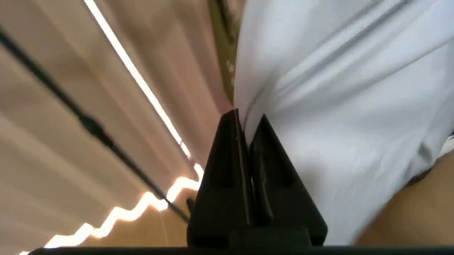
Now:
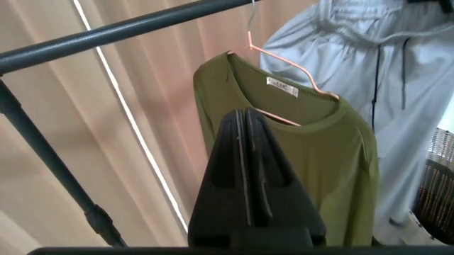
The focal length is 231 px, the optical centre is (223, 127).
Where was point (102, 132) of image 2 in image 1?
[94, 60]
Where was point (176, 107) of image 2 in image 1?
[163, 32]
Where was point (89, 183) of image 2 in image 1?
[92, 110]
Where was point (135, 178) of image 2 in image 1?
[134, 106]
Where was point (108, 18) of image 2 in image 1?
out of view
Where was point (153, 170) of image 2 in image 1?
[149, 97]
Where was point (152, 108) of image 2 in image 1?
[139, 34]
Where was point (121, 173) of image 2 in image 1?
[121, 101]
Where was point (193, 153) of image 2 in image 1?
[187, 81]
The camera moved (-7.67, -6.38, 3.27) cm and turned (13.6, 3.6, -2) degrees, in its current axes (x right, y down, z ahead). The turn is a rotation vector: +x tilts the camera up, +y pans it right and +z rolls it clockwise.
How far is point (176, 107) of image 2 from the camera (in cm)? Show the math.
Match in image 1: (163, 32)
Lens distortion: small
Without the rotation = (163, 32) rotated by (-13.6, -3.6, 2) degrees = (154, 88)
Parallax in x = 154 − 176 = -22 px
Pixels from centre = 154 − 223 = -69 px
Depth = (focal length × move right − pixels from centre × move ahead) / parallax = (231 × (-7.67) − (-69) × 3.27) / (-22) = (-1771.77 − (-225.63)) / (-22) = -1546.14 / (-22) = 70.3 cm
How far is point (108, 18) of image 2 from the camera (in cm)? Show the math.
Match in image 1: out of view, so can't triangulate
Estimated depth ≈ 52.6 cm
